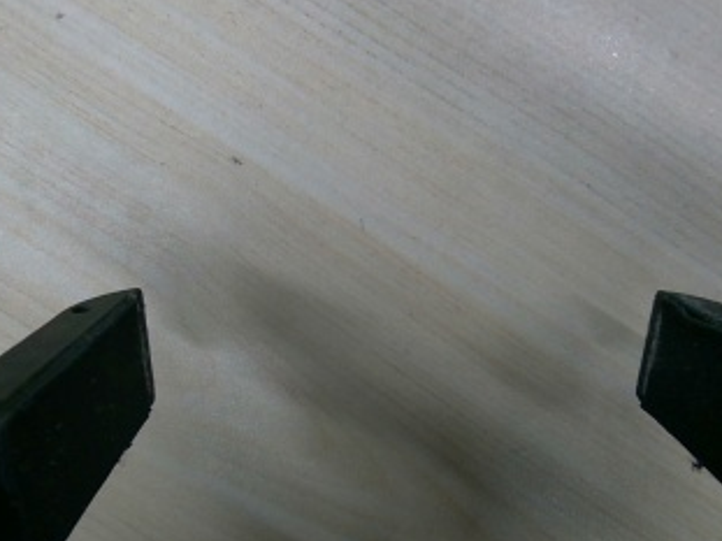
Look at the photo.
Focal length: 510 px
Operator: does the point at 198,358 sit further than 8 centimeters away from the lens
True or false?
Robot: true
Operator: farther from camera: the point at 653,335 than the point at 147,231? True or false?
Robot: false
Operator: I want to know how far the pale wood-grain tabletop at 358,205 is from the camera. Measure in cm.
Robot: about 10.8 centimeters
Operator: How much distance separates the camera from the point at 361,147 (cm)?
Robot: about 10.6 centimeters
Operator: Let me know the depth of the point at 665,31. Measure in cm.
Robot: about 10.0 centimeters
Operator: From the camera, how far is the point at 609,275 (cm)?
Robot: about 10.8 centimeters
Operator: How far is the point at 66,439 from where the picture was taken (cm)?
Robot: about 6.4 centimeters
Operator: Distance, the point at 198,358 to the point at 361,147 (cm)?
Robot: about 6.0 centimeters
